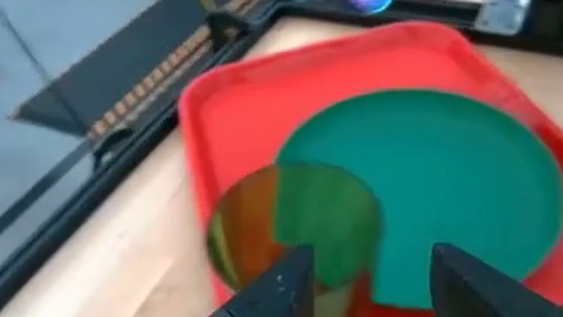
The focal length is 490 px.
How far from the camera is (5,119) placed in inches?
89.84

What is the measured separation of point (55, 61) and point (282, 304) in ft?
8.947

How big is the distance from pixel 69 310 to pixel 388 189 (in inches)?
11.71

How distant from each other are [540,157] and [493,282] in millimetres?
388

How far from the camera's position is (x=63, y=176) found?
1.941 m

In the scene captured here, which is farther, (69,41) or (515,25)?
(69,41)

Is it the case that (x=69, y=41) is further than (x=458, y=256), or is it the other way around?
(x=69, y=41)

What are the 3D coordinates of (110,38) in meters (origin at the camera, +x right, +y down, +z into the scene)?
(-0.851, -0.596, 2.594)

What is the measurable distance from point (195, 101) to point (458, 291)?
21.01 inches

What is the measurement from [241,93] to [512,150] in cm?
32.1

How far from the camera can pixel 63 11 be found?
2925 millimetres

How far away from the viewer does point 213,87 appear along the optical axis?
0.610 m

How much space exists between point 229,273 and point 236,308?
17.6 centimetres

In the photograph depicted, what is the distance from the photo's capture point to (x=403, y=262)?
0.391m

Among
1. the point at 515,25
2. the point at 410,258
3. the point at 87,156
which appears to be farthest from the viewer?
the point at 87,156

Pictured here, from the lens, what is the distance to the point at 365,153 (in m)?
0.488

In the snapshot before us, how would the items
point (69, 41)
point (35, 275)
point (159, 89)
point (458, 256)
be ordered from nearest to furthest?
point (458, 256) < point (35, 275) < point (159, 89) < point (69, 41)

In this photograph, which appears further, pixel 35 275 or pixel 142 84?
pixel 142 84

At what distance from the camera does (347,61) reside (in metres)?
0.627

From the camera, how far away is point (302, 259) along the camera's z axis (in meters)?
0.095

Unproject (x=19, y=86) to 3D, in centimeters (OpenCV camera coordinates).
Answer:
(-123.3, -33.7, 246.5)

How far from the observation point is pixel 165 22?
8.688ft

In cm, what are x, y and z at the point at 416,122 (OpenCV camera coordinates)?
(13.8, -3.6, 49.4)
